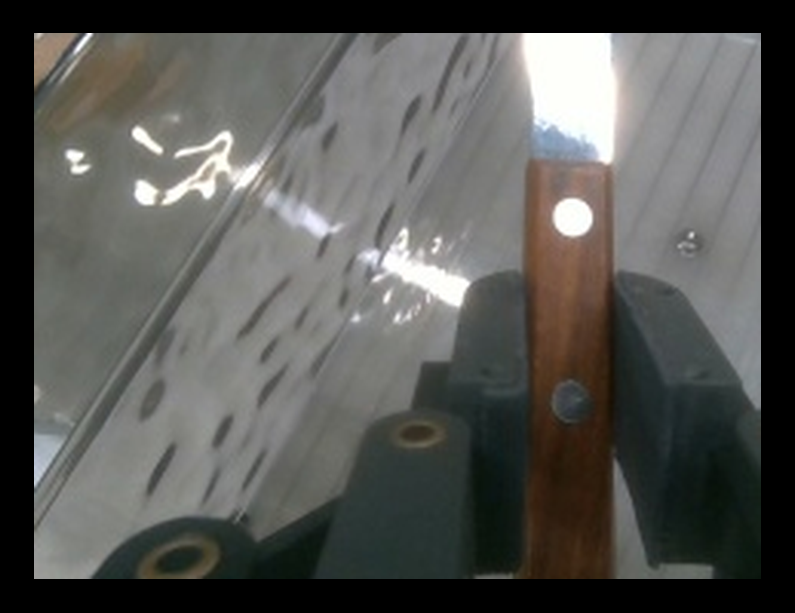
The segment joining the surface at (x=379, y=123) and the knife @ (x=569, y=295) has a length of 8.2 centimetres.
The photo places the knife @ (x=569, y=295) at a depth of 8.2 centimetres.
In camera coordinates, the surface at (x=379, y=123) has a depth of 14.9 centimetres.
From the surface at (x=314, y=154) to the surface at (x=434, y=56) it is 4.9 centimetres.
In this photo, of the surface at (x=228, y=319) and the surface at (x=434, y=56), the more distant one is the surface at (x=434, y=56).
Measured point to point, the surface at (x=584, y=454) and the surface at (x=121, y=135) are 11.7 centimetres apart.
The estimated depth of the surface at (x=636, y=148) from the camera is 18.5 centimetres.
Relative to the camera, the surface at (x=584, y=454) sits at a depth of 8.3 centimetres.
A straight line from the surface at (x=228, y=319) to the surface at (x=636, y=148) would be 12.4 centimetres long.
